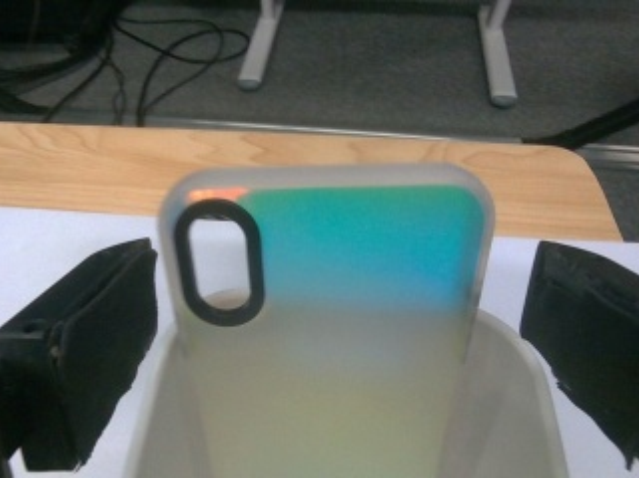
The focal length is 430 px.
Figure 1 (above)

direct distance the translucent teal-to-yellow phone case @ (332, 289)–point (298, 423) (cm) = 3.5
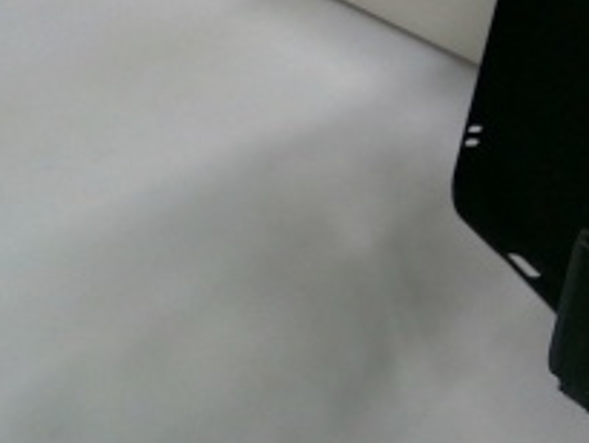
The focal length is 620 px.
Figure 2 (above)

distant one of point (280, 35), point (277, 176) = point (280, 35)
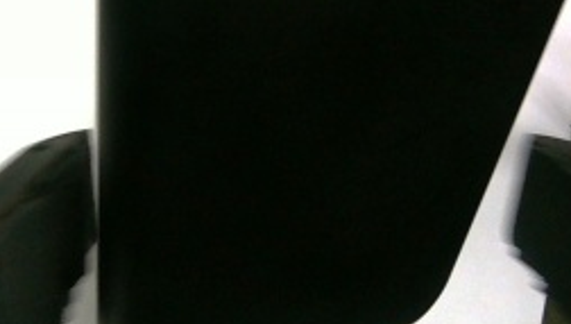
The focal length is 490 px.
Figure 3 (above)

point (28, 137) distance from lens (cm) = 22.6
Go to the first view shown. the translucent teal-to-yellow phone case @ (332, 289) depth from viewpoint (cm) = 10.4
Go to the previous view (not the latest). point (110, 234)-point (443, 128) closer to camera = point (110, 234)
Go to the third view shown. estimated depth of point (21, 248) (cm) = 6.1
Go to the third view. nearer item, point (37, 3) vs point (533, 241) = point (533, 241)
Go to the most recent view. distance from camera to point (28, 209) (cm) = 6.3
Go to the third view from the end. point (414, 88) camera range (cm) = 133.0
